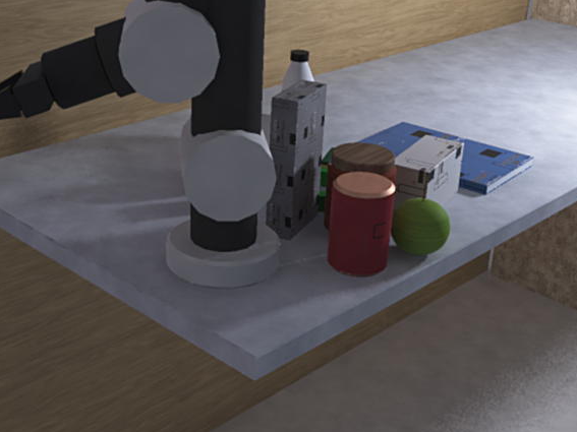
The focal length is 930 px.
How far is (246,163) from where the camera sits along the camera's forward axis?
1.031m

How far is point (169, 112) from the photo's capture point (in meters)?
1.691

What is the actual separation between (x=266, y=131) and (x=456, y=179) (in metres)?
0.323

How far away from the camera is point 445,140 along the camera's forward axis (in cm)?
136.1

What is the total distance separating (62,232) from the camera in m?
1.196

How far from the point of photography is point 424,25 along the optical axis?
2.213m

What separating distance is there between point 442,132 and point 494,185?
21.1 cm

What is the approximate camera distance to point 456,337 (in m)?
2.520

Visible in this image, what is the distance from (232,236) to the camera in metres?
1.086

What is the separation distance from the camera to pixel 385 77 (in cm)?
192.8

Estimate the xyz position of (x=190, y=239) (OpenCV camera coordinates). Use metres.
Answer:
(-0.117, 0.028, 1.118)

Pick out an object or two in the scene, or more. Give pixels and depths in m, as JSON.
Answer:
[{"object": "box", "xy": [428, 170], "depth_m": 1.250}, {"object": "can", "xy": [360, 224], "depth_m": 1.095}]

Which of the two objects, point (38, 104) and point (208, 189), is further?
point (208, 189)

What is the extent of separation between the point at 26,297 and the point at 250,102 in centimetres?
73.7

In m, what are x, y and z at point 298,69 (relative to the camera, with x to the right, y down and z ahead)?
(0.016, -0.232, 1.476)

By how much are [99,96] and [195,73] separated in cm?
11.6
